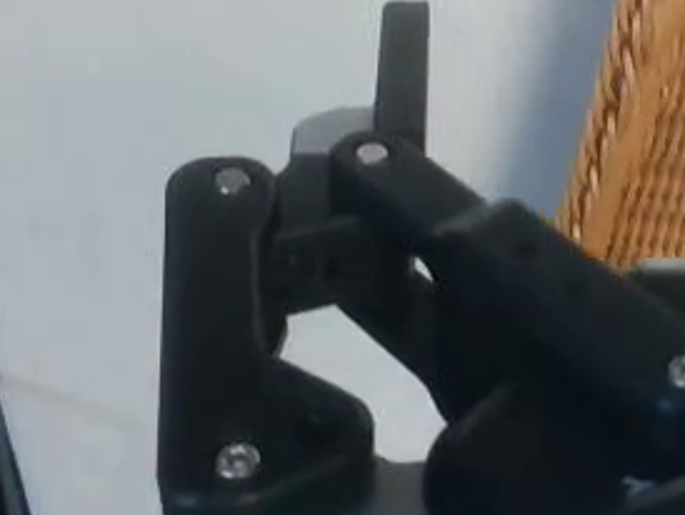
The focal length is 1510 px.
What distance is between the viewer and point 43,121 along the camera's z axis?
0.64 metres

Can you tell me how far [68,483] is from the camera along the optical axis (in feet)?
2.56

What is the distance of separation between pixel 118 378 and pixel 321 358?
0.319 feet

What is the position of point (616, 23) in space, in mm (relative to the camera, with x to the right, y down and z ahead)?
(93, -80, 511)

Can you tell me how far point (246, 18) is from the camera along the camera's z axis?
59.5cm

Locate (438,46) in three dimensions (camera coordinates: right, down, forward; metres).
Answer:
(0.037, -0.083, 0.593)

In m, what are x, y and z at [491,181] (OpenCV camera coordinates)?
(0.062, -0.032, 0.629)

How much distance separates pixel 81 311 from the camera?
70.3 centimetres

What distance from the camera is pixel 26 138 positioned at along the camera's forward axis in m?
0.65

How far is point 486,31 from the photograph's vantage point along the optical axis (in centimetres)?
58.5

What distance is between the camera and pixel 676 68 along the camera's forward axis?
22.26 inches

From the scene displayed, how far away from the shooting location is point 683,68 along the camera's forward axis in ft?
1.86

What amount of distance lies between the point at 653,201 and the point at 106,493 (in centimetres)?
33.0

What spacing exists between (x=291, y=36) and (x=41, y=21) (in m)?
0.10

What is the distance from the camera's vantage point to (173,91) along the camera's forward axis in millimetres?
621
